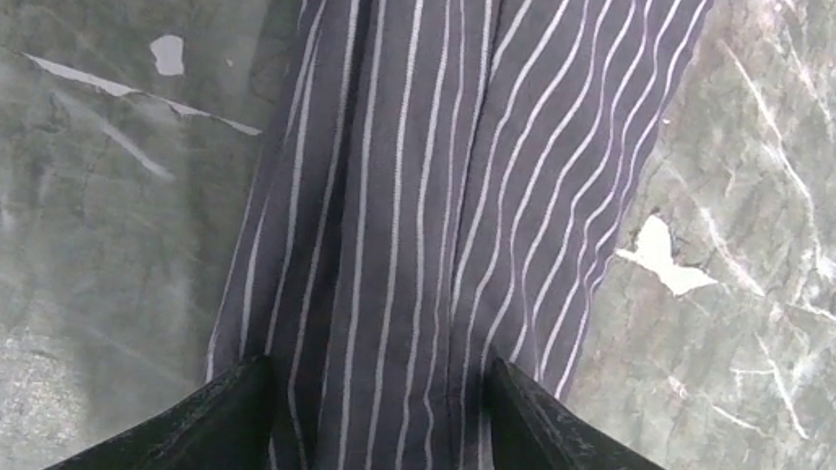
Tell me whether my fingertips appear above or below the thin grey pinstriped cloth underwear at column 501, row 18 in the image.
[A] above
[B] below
B
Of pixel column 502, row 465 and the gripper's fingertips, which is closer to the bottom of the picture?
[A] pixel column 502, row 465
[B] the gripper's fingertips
A
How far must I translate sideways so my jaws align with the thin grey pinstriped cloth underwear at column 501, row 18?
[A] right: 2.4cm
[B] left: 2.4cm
A
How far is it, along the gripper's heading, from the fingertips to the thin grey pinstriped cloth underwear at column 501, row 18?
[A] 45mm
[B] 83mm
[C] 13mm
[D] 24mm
A
